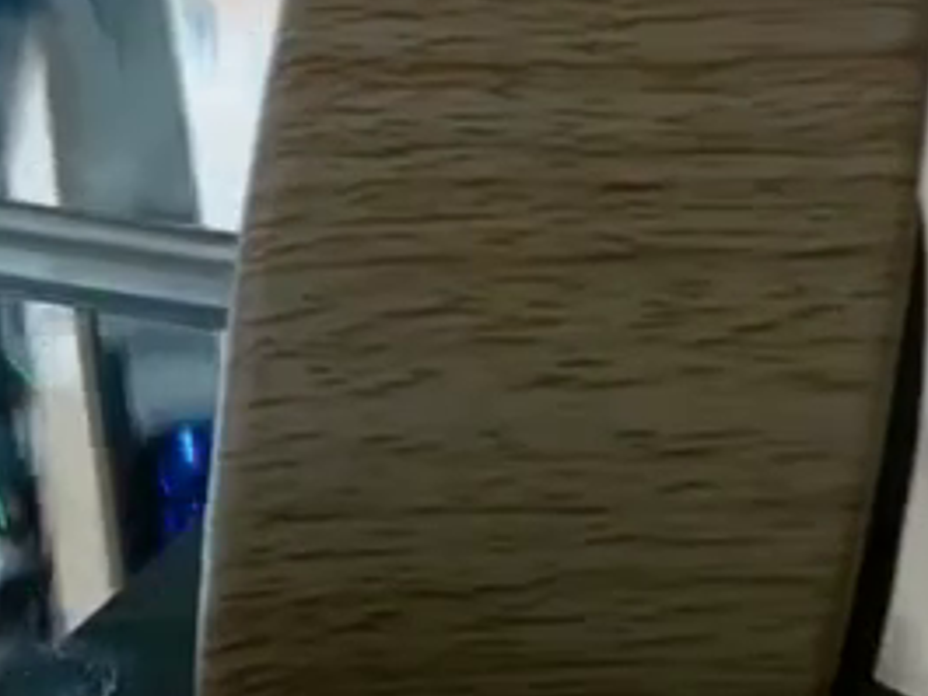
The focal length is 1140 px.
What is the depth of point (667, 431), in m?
0.061
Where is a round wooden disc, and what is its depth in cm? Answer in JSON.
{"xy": [579, 229], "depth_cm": 6.3}
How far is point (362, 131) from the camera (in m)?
0.064
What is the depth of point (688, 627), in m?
0.061
